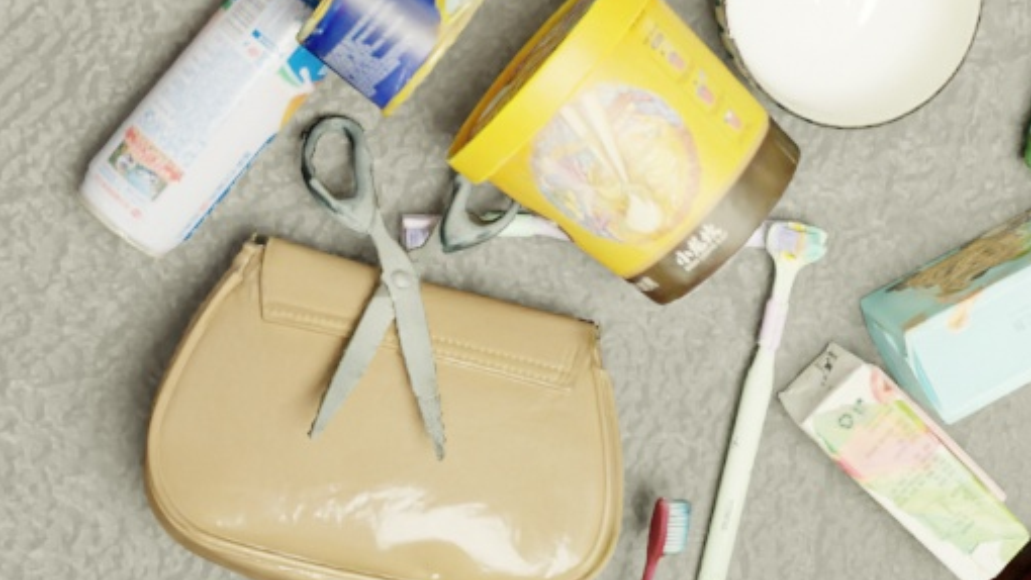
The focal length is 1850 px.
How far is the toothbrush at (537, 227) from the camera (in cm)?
85.2
